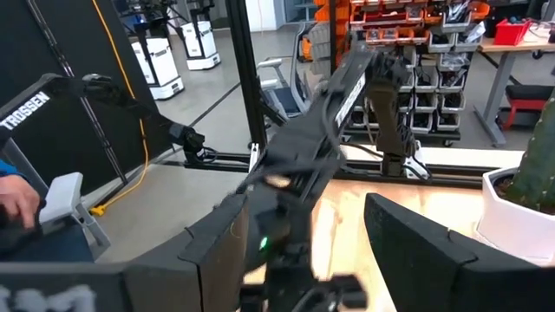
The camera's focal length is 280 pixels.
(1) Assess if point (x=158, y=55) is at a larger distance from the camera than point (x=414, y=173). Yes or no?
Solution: Yes
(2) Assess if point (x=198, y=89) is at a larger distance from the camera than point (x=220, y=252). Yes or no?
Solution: Yes
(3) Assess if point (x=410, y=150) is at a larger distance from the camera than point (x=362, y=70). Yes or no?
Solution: Yes
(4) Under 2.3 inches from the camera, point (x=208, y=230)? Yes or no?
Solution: No
